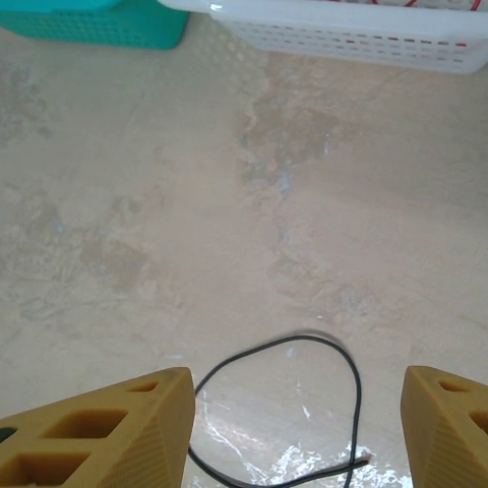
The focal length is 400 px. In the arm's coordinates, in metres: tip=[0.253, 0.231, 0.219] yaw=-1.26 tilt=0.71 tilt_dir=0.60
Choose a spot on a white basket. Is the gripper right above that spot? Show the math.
White basket: at (441, 36)
Where the gripper would land: (368, 345)
Gap right in the image ≈ 0.053 m
Gap up in the image ≈ 0.161 m
Image right, in the arm's axes = (cos(yaw), sin(yaw)) = (cos(-1.26), sin(-1.26)) = (0.306, -0.952)
Image up, in the arm's axes = (-sin(yaw), cos(yaw)) = (0.952, 0.306)
Move = gap right · image right + gap up · image up = 0.053 · (0.306, -0.952) + 0.161 · (0.952, 0.306) = (0.169, -0.001) m
Target = tip + move = (0.253, 0.231) + (0.169, -0.001) = (0.422, 0.230) m
Distance to move = √(0.169² + (-0.001)²) = 0.169 m
Lined up (within 0.02 m)? 0.169 ≥ 0.02, so no
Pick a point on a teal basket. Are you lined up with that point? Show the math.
Teal basket: at (116, 22)
Where the gripper would land: (368, 345)
Gap right in the image ≈ -0.180 m
Gap up in the image ≈ 0.246 m
Image right, in the arm's axes = (cos(yaw), sin(yaw)) = (cos(-1.26), sin(-1.26)) = (0.306, -0.952)
Image up, in the arm's axes = (-sin(yaw), cos(yaw)) = (0.952, 0.306)
Move = gap right · image right + gap up · image up = -0.180 · (0.306, -0.952) + 0.246 · (0.952, 0.306) = (0.179, 0.247) m
Target = tip + move = (0.253, 0.231) + (0.179, 0.247) = (0.432, 0.478) m
Distance to move = √(0.179² + 0.247²) = 0.305 m
Lined up (within 0.02 m)? 0.305 ≥ 0.02, so no
